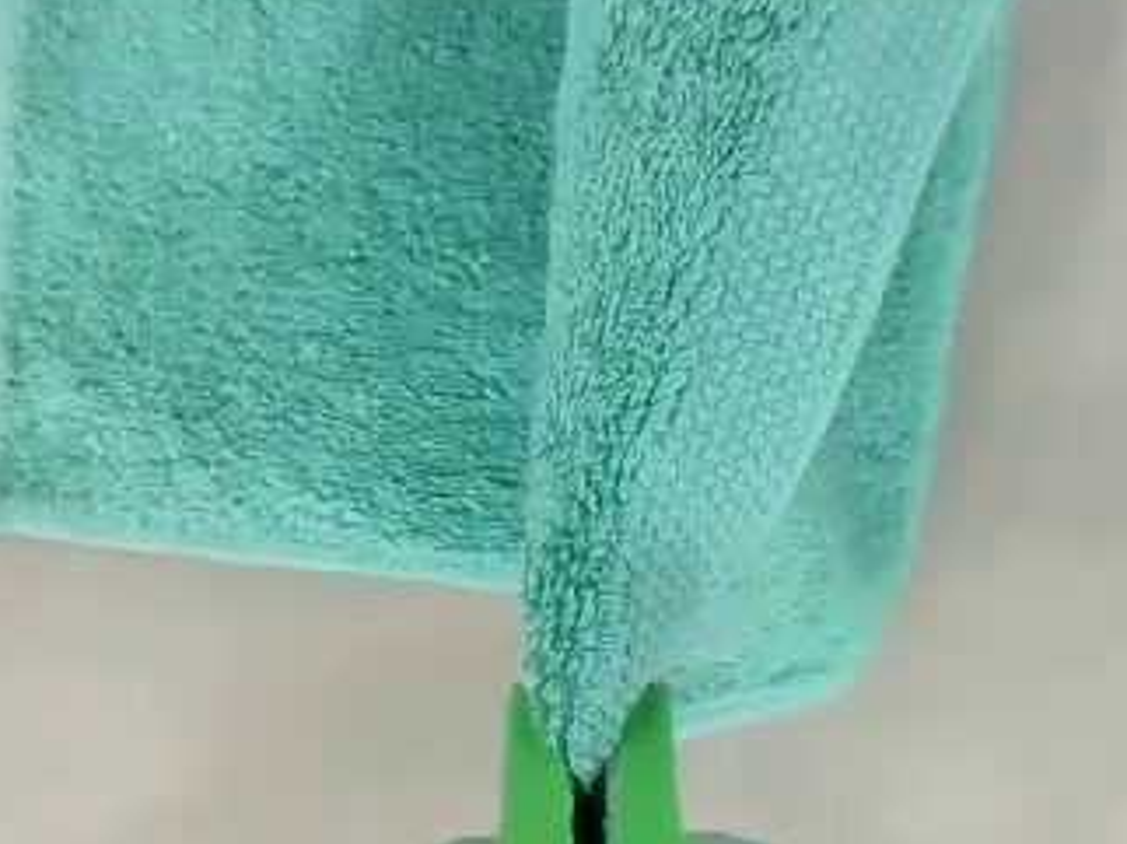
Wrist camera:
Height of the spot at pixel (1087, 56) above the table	0 centimeters
